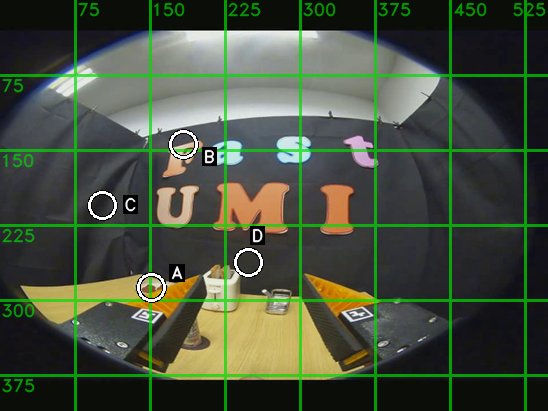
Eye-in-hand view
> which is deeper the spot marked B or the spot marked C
spot marked B
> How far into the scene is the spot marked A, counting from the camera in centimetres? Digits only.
72.0
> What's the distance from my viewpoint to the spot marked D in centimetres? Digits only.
96.1
